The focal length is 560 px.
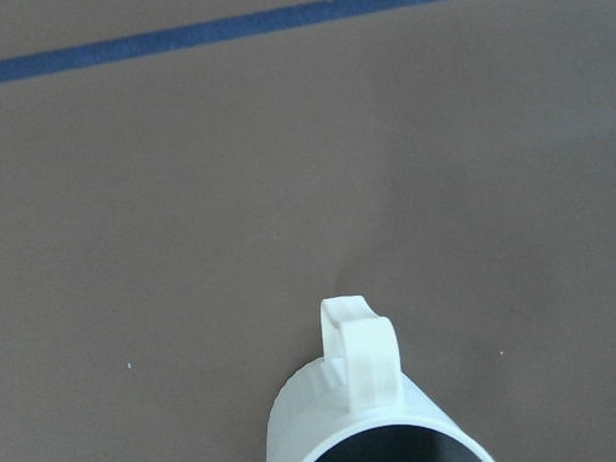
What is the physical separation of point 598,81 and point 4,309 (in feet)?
0.981

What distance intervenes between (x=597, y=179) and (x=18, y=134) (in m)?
0.272

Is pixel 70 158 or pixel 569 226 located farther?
pixel 569 226

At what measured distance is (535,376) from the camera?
0.277 meters

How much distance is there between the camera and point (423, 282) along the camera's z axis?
27.0cm

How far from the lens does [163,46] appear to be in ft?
0.829

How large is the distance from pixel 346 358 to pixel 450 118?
0.136 metres

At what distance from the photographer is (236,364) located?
26.4 cm

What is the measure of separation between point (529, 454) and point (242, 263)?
0.557 ft

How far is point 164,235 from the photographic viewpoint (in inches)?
10.14

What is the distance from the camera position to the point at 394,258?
26.8cm

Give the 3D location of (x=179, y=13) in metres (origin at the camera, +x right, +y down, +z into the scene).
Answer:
(-0.058, -0.098, 0.252)

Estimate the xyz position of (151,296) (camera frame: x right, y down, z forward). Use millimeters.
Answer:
(-72, 30, 258)

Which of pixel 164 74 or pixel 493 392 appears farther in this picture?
pixel 493 392

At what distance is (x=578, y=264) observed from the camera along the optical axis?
275mm

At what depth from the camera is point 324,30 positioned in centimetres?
25.9

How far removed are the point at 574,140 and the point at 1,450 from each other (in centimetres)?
30.7

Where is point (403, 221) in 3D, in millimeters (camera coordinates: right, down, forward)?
(45, -5, 267)

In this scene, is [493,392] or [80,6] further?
[493,392]

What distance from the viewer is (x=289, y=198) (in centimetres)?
26.2

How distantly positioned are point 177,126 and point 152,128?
1.1 centimetres
